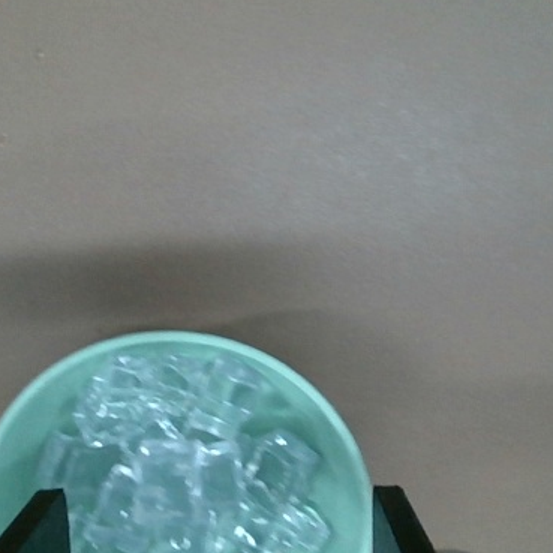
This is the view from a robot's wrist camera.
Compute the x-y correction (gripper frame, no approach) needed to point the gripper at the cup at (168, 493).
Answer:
Move 2.3 cm left and 2.5 cm down.
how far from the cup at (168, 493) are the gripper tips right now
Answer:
Looks like 6.8 cm.
